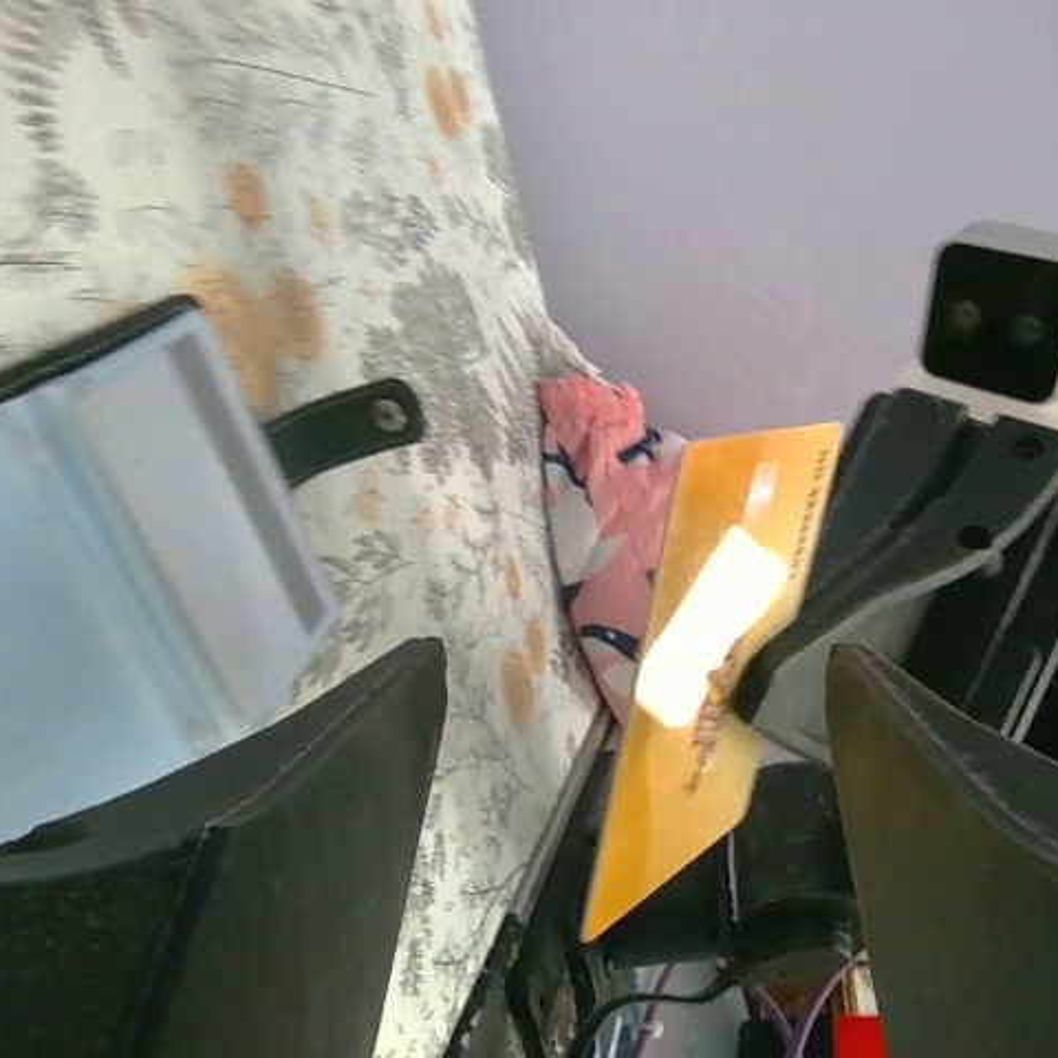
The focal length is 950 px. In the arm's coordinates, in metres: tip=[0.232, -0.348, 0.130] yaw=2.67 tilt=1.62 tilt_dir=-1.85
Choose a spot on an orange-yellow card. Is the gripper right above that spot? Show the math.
Orange-yellow card: pixel (752, 474)
Going straight down, the gripper lands at: (26, 775)
Error right in the image ≈ -0.016 m, after correcting for the viewing angle (in raw pixels, the point is right of the landing spot)
Error up in the image ≈ 0.019 m
Image right, in the arm's axes = (cos(yaw), sin(yaw)) = (cos(2.67), sin(2.67)) = (-0.891, 0.454)
Image up, in the arm's axes = (-sin(yaw), cos(yaw)) = (-0.454, -0.891)
Move = error right × image right + error up × image up = -0.016 × (-0.891, 0.454) + 0.019 × (-0.454, -0.891) = (0.006, -0.024) m
Goal = tip + move = (0.232, -0.348) + (0.006, -0.024) = (0.238, -0.372) m
Length of the move = √(0.006² + (-0.024)²) = 0.025 m
Lined up (within 0.02 m)? 0.025 ≥ 0.02, so no
